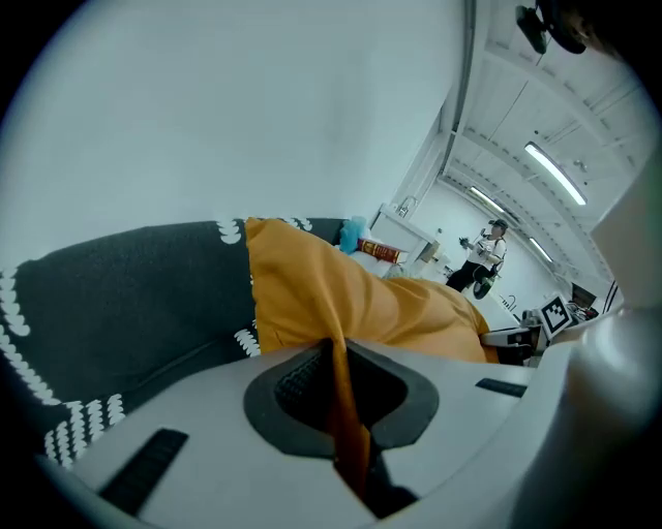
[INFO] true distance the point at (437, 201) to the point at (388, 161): 4.455 metres
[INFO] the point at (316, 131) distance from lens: 0.346 metres
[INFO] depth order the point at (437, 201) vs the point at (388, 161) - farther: the point at (437, 201)
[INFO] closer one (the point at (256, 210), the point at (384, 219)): the point at (256, 210)
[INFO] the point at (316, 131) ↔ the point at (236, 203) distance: 0.281 metres
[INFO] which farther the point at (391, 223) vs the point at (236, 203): the point at (391, 223)
